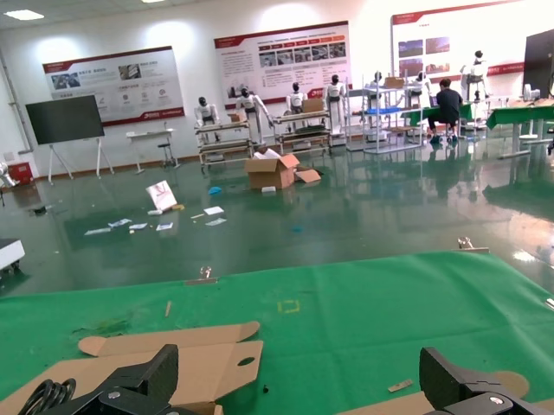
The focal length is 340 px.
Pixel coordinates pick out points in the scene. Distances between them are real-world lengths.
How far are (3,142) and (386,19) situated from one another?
768.0 cm

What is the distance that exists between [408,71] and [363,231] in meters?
5.012

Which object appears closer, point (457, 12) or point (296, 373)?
point (296, 373)

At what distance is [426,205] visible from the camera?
11.753 feet

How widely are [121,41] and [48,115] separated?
78.87 inches

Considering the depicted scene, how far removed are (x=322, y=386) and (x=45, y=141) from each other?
7.770 metres

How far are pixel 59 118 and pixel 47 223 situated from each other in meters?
3.059

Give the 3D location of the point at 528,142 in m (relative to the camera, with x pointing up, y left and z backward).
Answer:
(1.111, -4.102, -5.511)

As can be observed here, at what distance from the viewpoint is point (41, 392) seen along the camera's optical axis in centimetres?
37.7

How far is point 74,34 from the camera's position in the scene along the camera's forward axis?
639.8 cm

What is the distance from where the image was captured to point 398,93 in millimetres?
6700

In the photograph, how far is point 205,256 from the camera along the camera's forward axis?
2.912 m

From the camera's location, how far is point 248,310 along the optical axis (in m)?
0.629

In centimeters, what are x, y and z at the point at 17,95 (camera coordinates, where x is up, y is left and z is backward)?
(221.1, 504.9, -648.2)

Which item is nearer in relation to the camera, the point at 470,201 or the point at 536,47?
the point at 470,201

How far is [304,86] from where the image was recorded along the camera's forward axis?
23.659 feet

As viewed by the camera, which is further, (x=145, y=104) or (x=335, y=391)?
(x=145, y=104)

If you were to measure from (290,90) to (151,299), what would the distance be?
7.124 m

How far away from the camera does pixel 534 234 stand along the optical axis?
8.674 ft

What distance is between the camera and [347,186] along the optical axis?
458.6 centimetres

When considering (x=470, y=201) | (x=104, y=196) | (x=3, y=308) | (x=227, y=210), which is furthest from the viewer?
(x=104, y=196)

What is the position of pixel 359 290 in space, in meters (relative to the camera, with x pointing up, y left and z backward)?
(-0.155, -0.154, -0.645)

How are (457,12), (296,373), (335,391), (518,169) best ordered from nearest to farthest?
(335,391)
(296,373)
(518,169)
(457,12)
